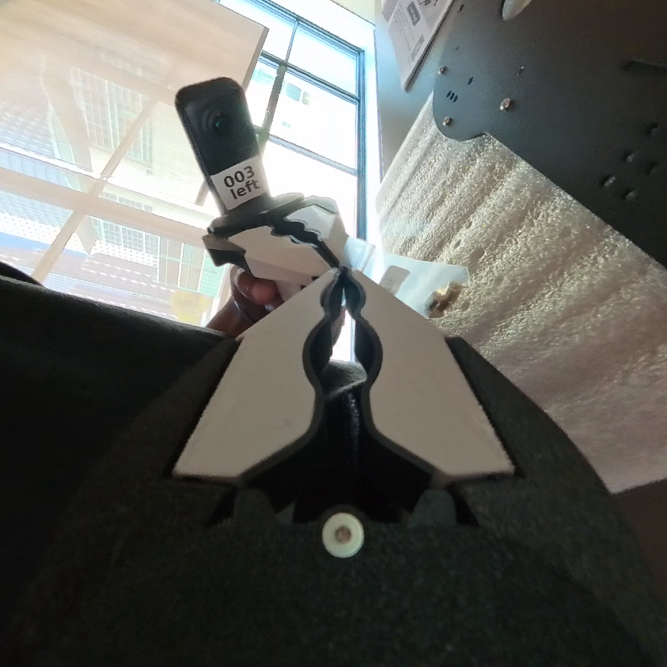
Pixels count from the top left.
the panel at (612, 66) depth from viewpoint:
0.110 m
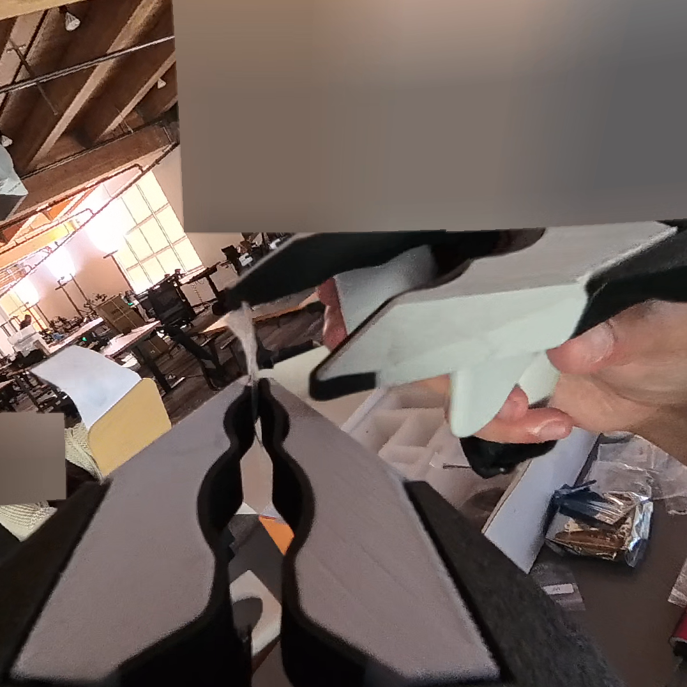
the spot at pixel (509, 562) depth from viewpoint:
0.080 m
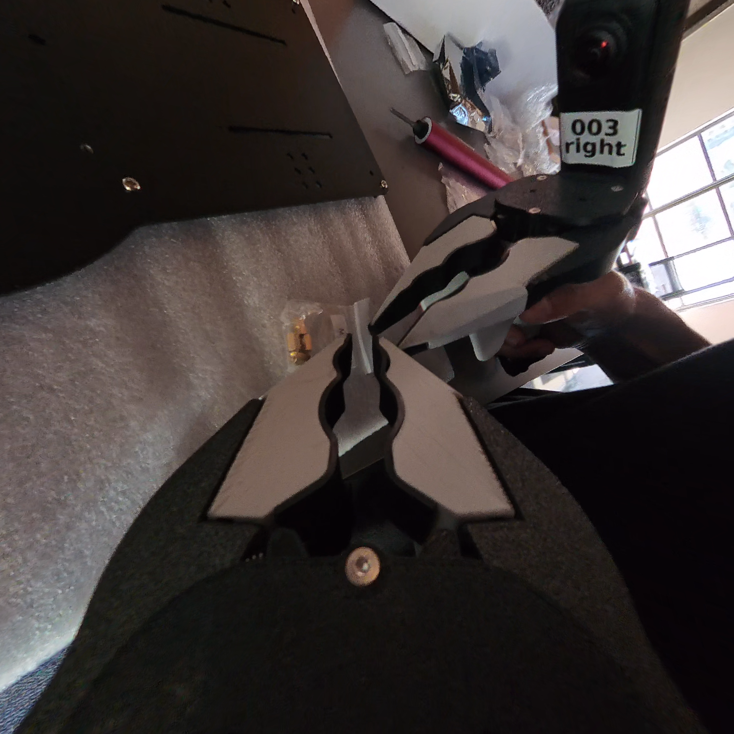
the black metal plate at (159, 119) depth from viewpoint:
0.124 m
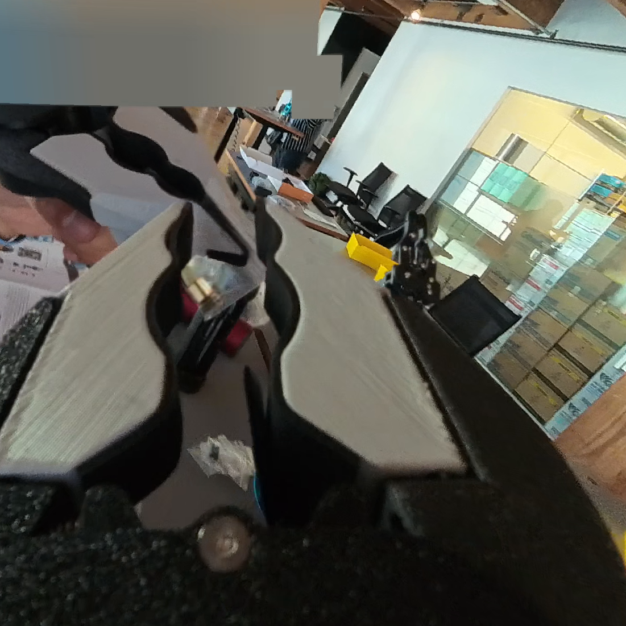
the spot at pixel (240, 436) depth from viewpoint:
0.617 m
